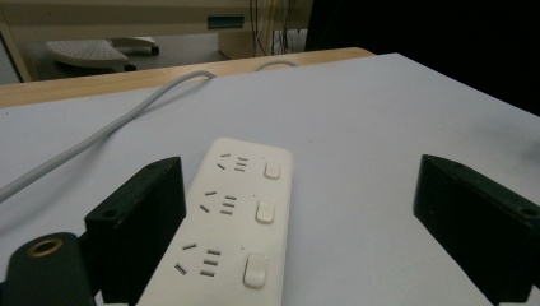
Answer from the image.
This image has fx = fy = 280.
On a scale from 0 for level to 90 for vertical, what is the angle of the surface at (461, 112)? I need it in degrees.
0
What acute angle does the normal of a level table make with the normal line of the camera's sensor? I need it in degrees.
52
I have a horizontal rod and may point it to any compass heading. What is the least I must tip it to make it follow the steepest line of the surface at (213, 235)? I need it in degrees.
0
